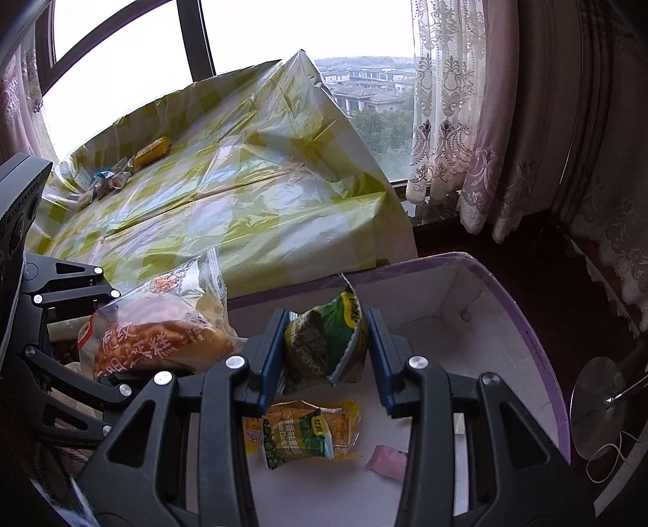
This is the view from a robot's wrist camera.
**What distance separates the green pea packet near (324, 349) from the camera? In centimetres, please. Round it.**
9 centimetres, roughly.

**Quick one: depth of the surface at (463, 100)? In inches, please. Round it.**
The camera is 27 inches from the surface at (463, 100).

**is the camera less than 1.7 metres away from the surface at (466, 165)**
Yes

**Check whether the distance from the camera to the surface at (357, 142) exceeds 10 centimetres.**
Yes

